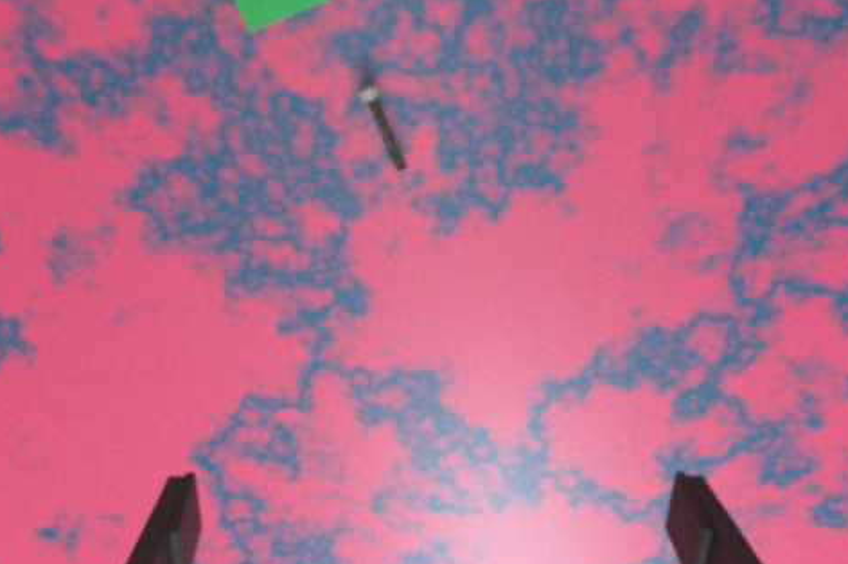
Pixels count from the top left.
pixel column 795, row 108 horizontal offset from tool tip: 7 inches to the right
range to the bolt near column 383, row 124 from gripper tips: 9 inches
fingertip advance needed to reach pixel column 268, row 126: 9 inches
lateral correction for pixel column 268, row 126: left
